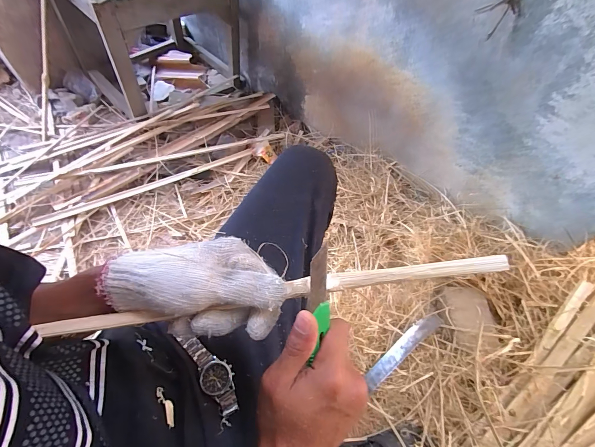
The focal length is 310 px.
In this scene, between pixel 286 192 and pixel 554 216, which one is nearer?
pixel 286 192

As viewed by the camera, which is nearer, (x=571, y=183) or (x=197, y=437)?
(x=197, y=437)

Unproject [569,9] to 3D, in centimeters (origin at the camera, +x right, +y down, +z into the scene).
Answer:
(46.9, -36.9, 53.1)

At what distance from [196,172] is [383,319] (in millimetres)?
728

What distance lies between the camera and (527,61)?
61.2 cm

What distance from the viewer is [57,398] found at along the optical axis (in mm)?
244

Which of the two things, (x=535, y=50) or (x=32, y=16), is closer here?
(x=535, y=50)

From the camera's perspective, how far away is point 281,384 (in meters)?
0.221

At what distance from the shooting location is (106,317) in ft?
0.866

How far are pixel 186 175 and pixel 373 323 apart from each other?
0.729m

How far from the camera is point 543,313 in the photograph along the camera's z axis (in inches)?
27.85

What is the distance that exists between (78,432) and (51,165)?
1.051 metres

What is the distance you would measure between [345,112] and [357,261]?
0.519 meters

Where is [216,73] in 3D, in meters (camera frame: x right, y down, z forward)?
(-0.366, -0.680, 1.396)

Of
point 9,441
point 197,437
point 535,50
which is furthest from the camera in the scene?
point 535,50

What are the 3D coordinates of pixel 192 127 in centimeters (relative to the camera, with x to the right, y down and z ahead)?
(-38.6, -35.1, 112.9)

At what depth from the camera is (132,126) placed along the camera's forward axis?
3.540ft

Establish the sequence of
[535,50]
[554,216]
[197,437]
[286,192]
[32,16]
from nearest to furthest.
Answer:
[197,437] → [286,192] → [535,50] → [554,216] → [32,16]

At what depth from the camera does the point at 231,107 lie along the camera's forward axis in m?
1.180

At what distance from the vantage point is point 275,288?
0.760 feet

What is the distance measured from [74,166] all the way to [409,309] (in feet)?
3.545

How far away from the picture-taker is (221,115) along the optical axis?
1132mm

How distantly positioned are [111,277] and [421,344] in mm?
673
